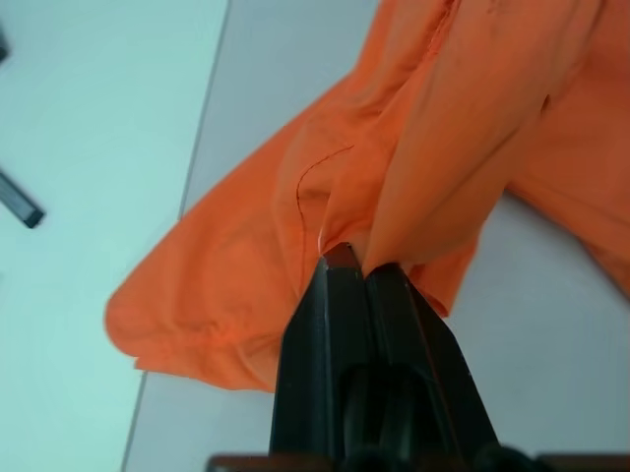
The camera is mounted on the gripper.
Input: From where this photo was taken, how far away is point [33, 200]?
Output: 0.296 meters
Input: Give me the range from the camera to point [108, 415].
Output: 0.225 meters
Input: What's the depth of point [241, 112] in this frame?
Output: 0.269 meters
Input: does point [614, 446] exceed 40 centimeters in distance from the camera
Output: No
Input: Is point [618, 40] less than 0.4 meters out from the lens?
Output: Yes
